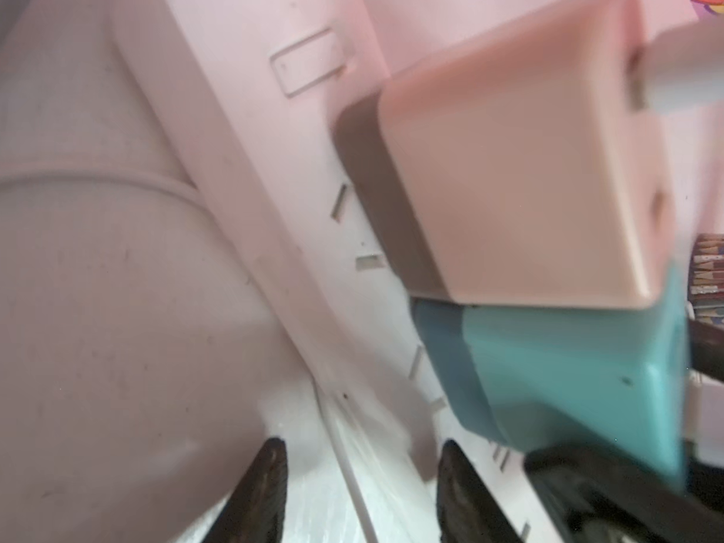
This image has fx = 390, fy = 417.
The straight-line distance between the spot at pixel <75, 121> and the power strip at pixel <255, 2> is 0.039 meters.
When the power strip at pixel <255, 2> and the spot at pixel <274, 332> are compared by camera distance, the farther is the spot at pixel <274, 332>.
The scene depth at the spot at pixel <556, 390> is 0.080 meters.
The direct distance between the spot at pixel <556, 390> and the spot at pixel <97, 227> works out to 0.094 meters.
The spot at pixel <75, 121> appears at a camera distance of 0.070 meters.
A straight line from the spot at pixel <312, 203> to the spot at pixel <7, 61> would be 0.056 meters long.
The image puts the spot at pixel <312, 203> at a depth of 0.074 meters.
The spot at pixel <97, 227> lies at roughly 0.074 meters from the camera.
